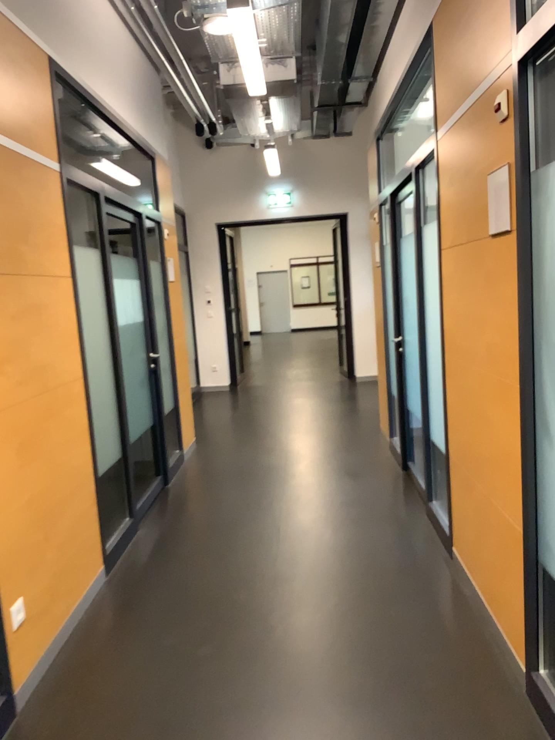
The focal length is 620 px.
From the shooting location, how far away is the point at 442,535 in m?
3.48

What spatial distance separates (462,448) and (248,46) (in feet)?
9.20

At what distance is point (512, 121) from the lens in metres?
1.88

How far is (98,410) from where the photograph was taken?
3.48 metres

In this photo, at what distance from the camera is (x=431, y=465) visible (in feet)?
13.3

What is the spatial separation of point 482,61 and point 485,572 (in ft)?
6.25

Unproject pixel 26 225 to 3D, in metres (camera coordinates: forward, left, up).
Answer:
(2.52, 1.03, 0.58)

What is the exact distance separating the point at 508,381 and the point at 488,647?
109cm

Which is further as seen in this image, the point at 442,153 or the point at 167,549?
the point at 167,549

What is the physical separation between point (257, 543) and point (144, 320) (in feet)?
6.32

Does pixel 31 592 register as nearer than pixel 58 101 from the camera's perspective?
Yes

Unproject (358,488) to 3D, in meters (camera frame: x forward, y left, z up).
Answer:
(4.38, -0.56, -0.85)

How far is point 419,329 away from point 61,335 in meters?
1.98

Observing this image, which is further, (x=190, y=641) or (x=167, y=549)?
(x=167, y=549)

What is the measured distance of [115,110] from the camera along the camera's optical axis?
12.9 feet

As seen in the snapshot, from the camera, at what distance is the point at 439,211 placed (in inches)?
117

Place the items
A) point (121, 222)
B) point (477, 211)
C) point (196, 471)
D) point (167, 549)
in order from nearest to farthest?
point (477, 211)
point (167, 549)
point (121, 222)
point (196, 471)

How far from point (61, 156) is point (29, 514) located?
169 centimetres

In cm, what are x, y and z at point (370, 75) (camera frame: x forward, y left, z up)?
(457, -67, 215)

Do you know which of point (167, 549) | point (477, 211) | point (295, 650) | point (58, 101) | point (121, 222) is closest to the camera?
point (477, 211)

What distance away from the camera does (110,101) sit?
12.6 feet

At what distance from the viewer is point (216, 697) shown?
2.24m

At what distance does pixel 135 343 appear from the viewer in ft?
14.6
